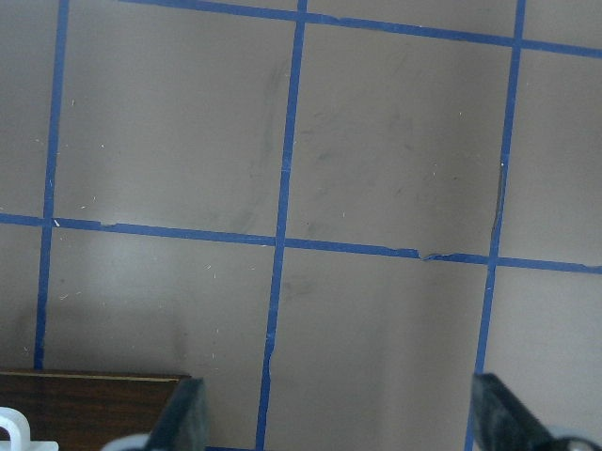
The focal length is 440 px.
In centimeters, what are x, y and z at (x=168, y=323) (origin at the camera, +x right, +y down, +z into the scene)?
(-14.3, 10.4, 47.0)

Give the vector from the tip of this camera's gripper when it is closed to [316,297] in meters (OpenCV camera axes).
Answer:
(0.004, 0.019, 0.316)

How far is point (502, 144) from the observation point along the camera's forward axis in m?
0.48

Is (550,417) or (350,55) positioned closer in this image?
(350,55)

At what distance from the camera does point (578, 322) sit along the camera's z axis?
19.48 inches

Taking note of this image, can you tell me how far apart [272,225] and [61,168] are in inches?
8.90

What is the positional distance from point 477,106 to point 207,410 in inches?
17.40

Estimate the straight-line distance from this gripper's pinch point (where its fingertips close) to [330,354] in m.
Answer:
0.33

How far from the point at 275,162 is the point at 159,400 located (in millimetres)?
278

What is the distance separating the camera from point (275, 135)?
1.517 ft

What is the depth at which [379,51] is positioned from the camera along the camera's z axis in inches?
18.19

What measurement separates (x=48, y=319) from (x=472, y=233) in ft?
1.53

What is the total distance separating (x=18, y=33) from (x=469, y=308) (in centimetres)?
55.8

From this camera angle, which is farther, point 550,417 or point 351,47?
point 550,417

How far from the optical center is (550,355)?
0.50m

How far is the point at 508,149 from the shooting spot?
0.48 meters

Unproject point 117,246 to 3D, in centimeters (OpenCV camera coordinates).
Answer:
(-19.5, 2.1, 46.1)

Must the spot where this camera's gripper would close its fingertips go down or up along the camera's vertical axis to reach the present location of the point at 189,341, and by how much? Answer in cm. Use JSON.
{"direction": "down", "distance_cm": 6.6}

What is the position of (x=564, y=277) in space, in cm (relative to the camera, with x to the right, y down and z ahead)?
(29.6, 5.7, 49.0)

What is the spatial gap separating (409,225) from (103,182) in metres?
0.33

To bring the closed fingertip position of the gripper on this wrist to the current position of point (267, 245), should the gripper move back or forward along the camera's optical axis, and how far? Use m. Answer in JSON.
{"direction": "forward", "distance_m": 0.309}

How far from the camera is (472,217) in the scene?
48.0 centimetres

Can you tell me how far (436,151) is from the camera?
0.47 metres

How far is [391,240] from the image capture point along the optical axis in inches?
18.77
